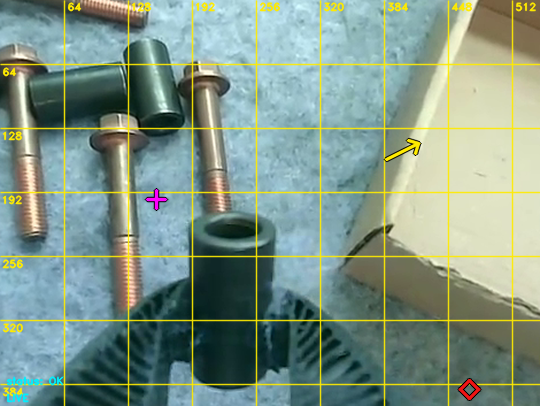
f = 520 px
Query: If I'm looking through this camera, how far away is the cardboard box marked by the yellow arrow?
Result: 153 millimetres
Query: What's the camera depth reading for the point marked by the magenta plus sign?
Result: 193 millimetres
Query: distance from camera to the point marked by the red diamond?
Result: 181 millimetres
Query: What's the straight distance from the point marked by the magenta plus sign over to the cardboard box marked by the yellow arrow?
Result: 96 millimetres
